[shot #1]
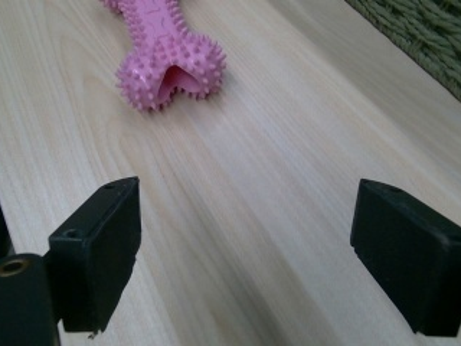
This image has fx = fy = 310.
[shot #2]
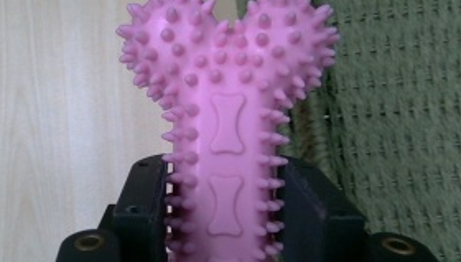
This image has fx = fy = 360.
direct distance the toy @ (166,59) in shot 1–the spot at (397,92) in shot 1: 13 cm.
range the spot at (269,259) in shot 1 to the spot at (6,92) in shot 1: 18 cm.
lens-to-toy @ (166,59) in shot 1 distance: 16 cm.
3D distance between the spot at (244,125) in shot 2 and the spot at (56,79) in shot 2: 23 cm.
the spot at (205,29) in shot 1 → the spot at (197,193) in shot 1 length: 11 cm.
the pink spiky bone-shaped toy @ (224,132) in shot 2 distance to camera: 8 cm.
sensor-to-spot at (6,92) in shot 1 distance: 18 cm.
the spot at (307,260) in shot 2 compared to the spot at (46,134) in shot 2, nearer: The spot at (307,260) in shot 2.
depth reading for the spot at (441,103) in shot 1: 18 cm.
